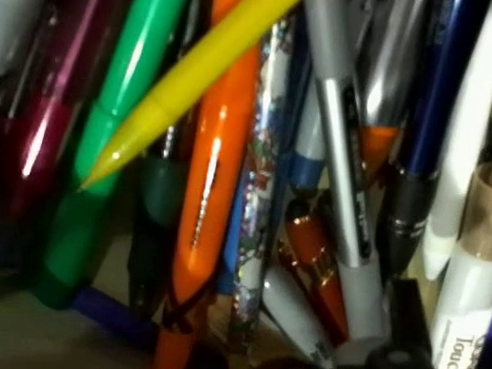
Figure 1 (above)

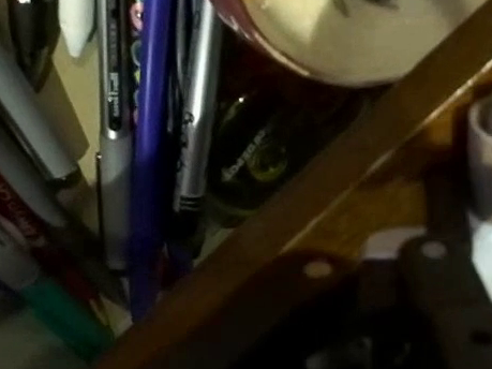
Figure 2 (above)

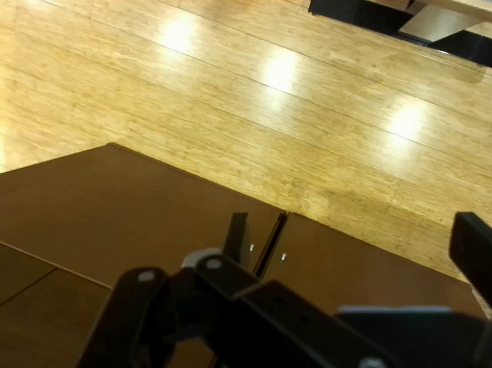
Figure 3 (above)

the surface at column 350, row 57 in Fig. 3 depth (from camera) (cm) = 125.0
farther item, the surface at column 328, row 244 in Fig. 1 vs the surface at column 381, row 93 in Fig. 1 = surface at column 328, row 244 in Fig. 1
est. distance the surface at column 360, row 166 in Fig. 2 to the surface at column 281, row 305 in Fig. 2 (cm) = 5.0
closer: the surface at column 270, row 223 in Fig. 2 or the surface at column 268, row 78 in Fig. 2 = surface at column 270, row 223 in Fig. 2
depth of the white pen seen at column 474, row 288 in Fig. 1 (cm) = 18.4
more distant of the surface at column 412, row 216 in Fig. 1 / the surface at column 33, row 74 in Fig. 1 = surface at column 412, row 216 in Fig. 1
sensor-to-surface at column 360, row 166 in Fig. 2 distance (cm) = 15.9
